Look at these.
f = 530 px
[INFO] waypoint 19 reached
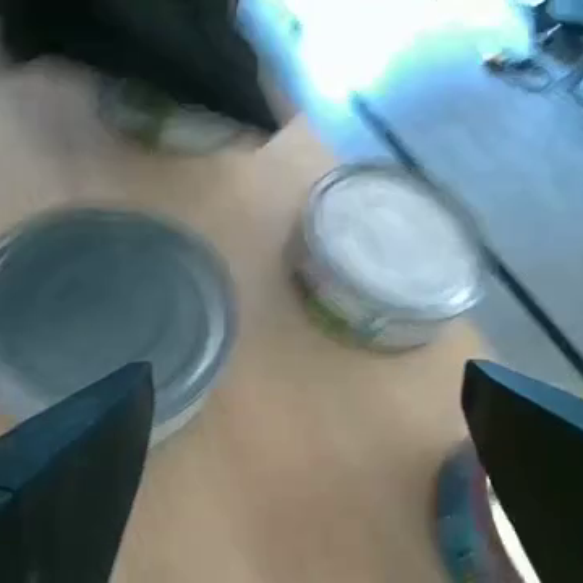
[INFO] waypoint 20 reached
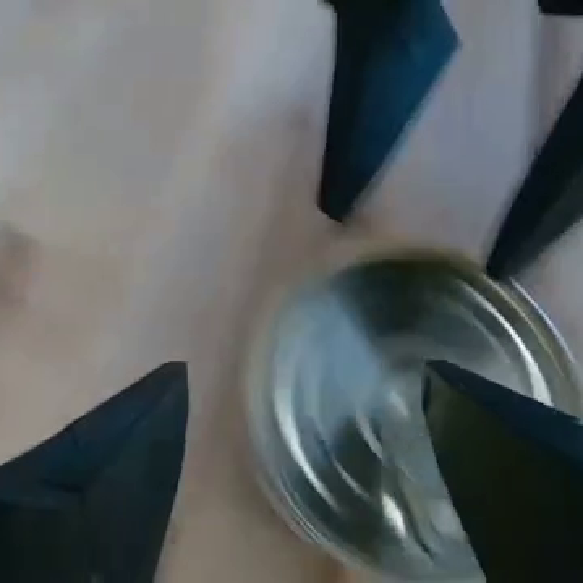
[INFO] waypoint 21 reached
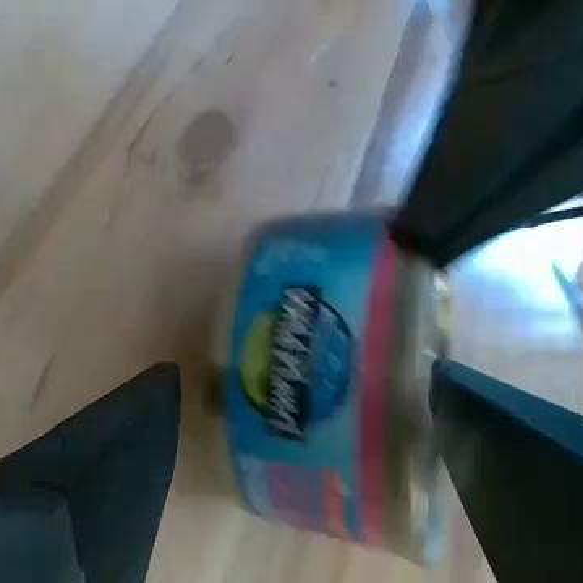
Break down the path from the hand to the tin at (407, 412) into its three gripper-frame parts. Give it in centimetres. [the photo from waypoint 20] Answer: 2.9 cm right, 2.7 cm down and 3.0 cm forward.
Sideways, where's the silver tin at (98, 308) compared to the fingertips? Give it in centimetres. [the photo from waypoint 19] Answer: Estimate: 6.6 cm left.
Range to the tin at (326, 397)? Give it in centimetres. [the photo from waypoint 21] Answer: The camera is 10.2 cm from the tin at (326, 397).
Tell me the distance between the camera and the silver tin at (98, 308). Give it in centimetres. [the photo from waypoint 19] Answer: I'd say 17.3 cm.
